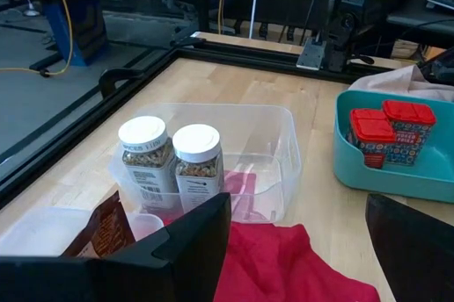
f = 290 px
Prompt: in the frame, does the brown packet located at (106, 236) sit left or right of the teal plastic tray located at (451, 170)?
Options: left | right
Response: left

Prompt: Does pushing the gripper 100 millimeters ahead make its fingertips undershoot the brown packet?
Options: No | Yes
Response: No

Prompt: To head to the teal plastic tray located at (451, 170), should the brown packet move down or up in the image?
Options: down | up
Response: up

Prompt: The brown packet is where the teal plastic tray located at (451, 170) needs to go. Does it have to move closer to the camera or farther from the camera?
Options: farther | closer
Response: closer

